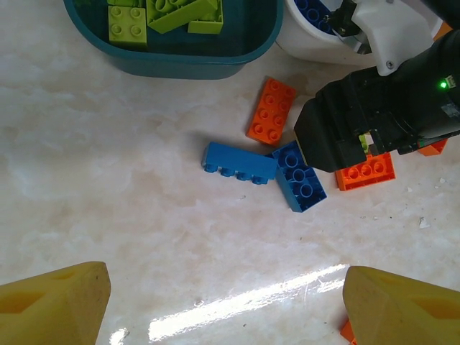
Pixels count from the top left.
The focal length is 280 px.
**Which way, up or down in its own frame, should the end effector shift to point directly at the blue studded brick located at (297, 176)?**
down

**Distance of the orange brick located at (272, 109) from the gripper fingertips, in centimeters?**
21.7

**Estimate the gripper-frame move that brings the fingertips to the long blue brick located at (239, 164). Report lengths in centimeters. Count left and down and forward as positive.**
(-1.1, 2.9, 15.9)

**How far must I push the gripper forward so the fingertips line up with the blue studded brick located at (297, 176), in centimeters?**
17.6

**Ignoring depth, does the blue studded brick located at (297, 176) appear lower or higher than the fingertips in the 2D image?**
Higher

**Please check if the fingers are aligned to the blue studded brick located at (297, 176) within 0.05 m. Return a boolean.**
False

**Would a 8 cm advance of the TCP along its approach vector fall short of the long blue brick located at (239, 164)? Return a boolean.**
True

